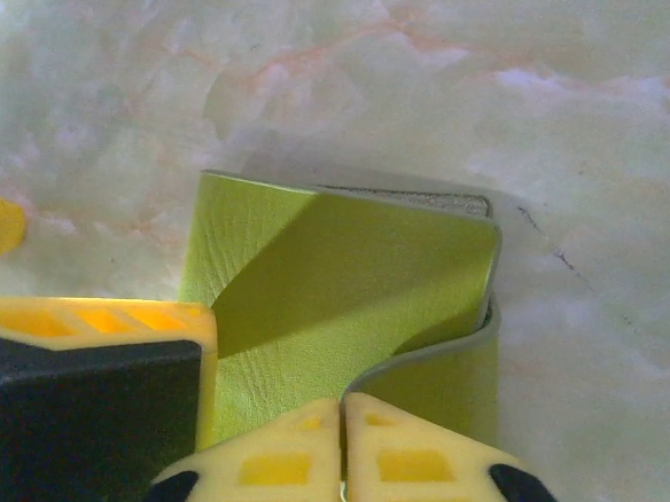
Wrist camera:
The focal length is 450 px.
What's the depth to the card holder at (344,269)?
10.0 centimetres
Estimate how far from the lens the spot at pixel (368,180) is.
11.5 centimetres
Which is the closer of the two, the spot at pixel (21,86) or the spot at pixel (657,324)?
the spot at pixel (657,324)
